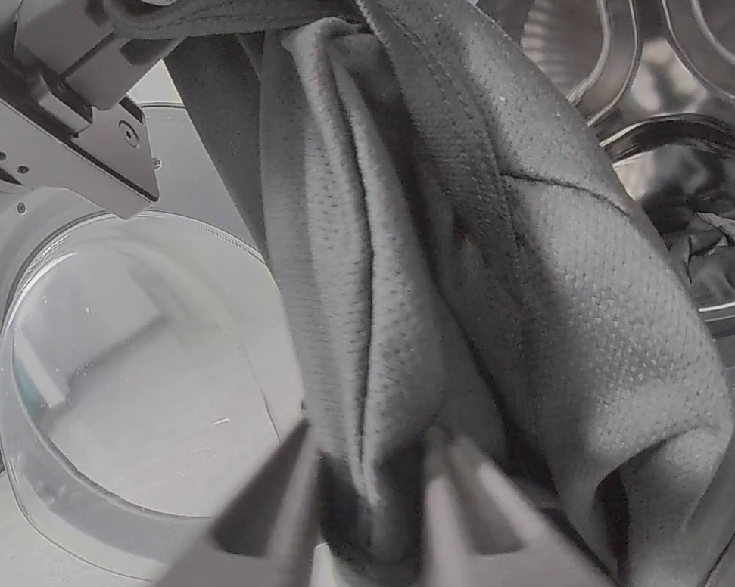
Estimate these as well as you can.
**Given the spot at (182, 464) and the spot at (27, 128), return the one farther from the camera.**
The spot at (182, 464)

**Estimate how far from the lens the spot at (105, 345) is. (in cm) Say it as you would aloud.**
Twenty-nine centimetres

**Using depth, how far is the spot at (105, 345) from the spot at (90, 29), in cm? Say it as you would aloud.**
Twenty-nine centimetres

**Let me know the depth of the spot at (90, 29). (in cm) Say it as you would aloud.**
Seven centimetres

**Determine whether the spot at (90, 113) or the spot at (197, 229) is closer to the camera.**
The spot at (90, 113)

